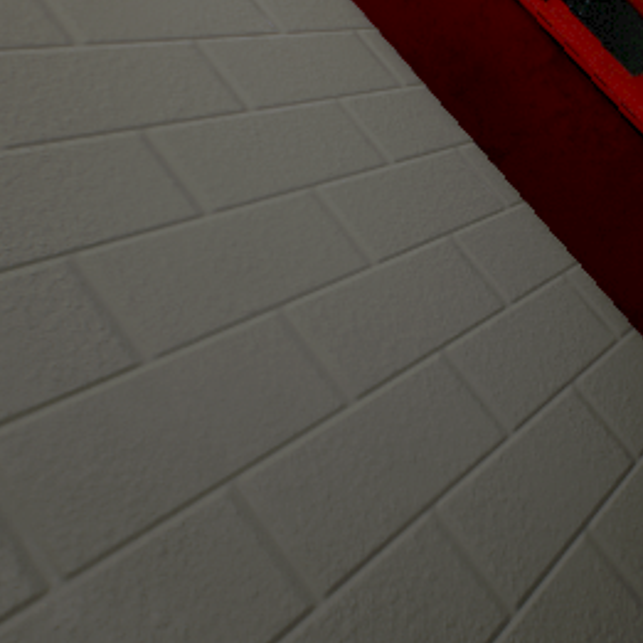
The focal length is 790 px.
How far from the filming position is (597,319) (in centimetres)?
142

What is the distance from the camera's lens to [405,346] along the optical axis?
1.17 m

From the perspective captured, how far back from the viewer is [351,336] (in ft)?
3.73

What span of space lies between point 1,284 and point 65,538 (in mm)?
296

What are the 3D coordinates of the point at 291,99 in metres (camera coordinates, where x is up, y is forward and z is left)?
(0.39, 1.39, 0.04)

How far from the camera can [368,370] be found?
3.66 ft

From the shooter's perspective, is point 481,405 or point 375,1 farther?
point 375,1

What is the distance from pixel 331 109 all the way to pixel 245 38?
196 mm

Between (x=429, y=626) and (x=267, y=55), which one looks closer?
(x=429, y=626)

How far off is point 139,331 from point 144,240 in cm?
14

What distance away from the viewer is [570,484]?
1.16 meters

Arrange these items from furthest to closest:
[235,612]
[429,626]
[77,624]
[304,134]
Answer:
[304,134], [429,626], [235,612], [77,624]

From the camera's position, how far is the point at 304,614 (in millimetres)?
892

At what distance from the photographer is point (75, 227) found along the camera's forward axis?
1048 millimetres

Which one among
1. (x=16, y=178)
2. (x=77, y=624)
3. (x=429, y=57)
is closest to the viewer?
(x=77, y=624)

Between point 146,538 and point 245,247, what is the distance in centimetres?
43

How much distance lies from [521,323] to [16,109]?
807 mm

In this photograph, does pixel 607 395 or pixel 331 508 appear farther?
pixel 607 395

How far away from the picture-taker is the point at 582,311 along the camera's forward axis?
1415mm

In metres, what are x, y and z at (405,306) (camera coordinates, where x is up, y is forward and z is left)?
(0.03, 1.22, -0.14)

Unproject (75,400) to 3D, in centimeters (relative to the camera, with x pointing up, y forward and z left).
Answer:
(-8, 92, 25)

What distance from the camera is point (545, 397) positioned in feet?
4.07

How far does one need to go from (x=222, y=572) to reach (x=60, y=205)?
49 cm
